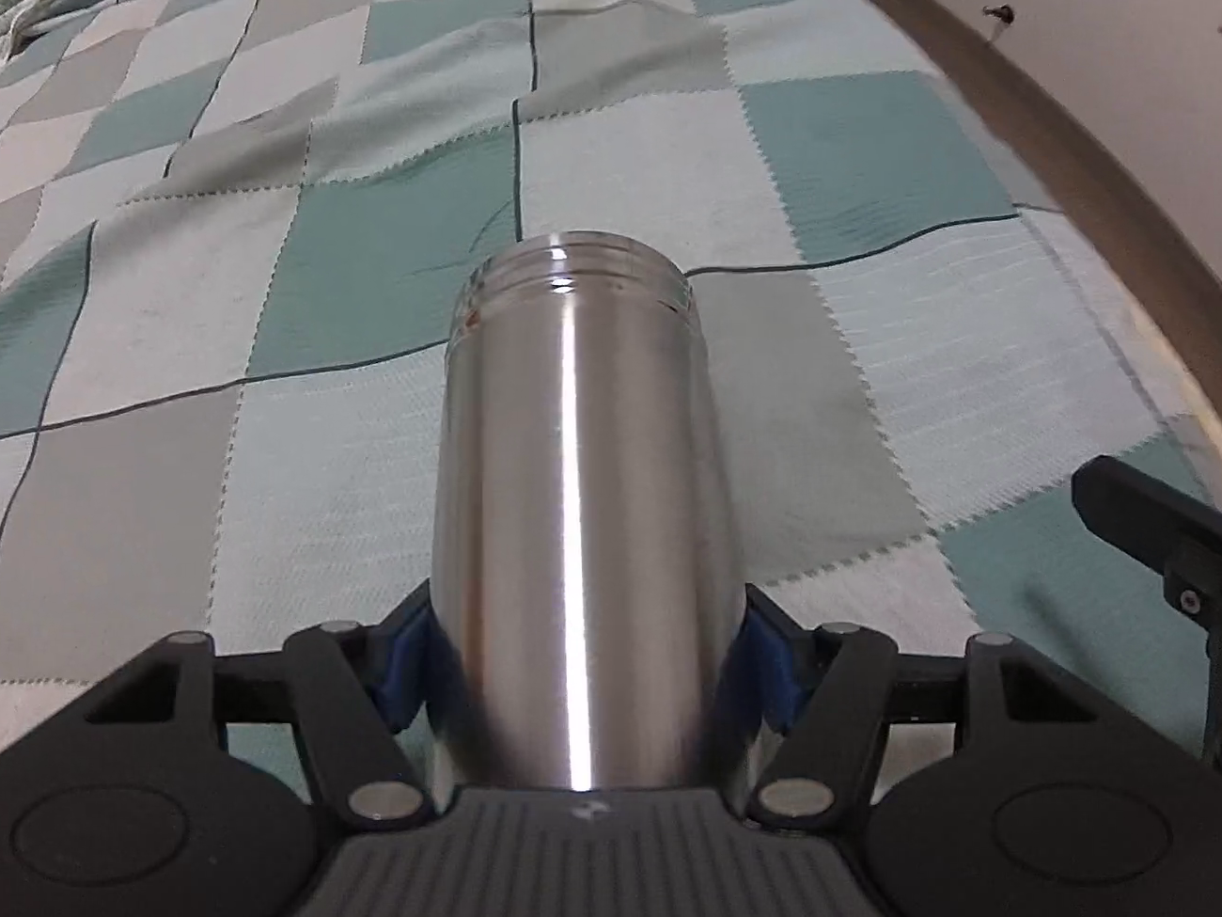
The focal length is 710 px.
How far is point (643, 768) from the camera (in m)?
0.096
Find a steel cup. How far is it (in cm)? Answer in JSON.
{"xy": [584, 520], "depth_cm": 11.5}
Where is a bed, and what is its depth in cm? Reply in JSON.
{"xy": [128, 407], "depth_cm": 21.5}
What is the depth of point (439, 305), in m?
0.236
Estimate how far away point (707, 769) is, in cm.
9.9
